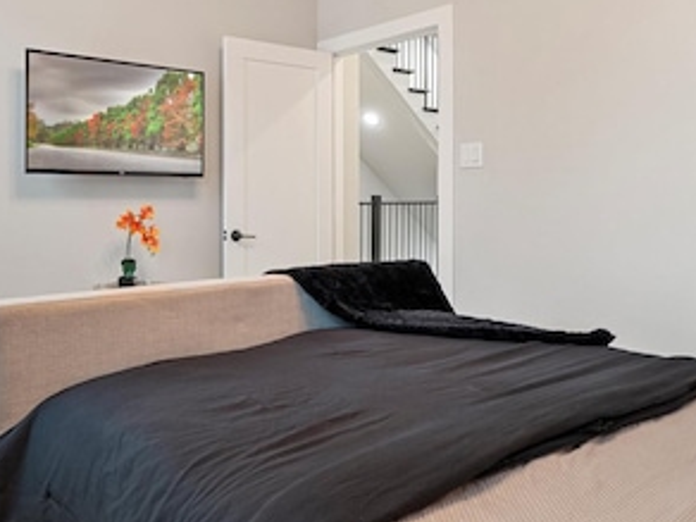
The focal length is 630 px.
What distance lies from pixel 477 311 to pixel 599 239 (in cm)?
66

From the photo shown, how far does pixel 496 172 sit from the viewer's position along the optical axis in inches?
128

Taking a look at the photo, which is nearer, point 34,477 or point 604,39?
point 34,477

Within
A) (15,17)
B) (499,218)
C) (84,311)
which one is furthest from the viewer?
(499,218)

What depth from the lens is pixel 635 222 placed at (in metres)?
2.88

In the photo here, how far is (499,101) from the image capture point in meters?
3.21

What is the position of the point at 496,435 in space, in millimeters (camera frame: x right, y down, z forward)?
(227, 276, 1153)

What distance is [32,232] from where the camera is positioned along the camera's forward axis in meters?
2.84

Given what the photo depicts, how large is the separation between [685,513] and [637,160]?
2.11m

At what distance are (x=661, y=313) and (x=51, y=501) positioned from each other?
2.44 m

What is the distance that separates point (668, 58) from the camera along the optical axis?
274cm

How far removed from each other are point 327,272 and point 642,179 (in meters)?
1.46

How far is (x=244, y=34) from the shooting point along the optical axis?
11.9ft

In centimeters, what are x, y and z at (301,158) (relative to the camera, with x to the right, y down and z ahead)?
(-30, -64, 387)

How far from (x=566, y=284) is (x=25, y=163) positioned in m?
2.52

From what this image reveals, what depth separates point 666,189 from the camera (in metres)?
2.80

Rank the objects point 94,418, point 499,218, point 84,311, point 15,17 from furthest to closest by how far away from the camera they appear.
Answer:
point 499,218
point 15,17
point 84,311
point 94,418

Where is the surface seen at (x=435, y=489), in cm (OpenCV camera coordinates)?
(11, 31, 96)

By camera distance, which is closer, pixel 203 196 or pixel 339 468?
pixel 339 468

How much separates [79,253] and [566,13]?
2534mm

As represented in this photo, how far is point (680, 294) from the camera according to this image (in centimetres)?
281

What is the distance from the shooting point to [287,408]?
127cm

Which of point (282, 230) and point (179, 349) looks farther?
point (282, 230)
